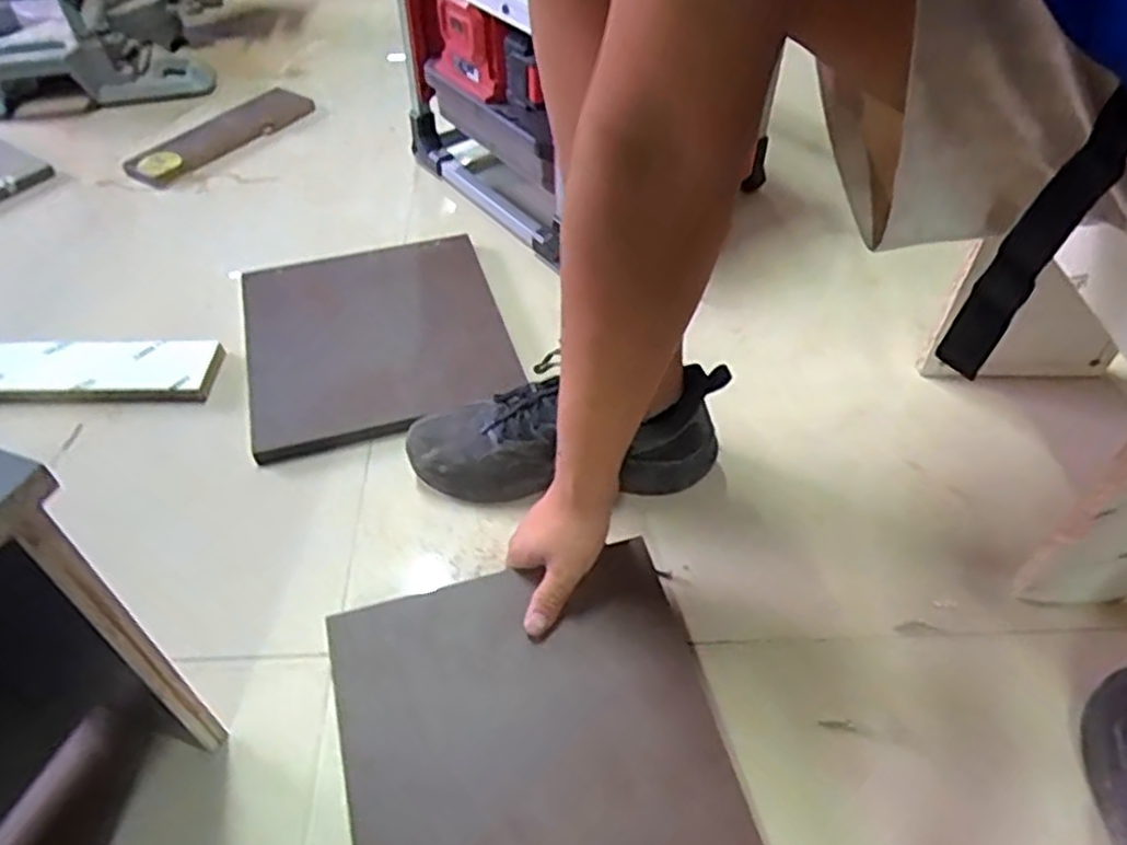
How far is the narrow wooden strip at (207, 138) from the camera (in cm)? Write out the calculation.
Edge pixels: (134, 179), (303, 96)
Real size ≈ 30.0 cm
Size in the image = √((303 - 134)² + (179 - 96)²) = 188 px
Focal length ≈ 760 px
Distance = focal length · real size / size in the image = 760 · 30.0 / 188 = 121.3 cm
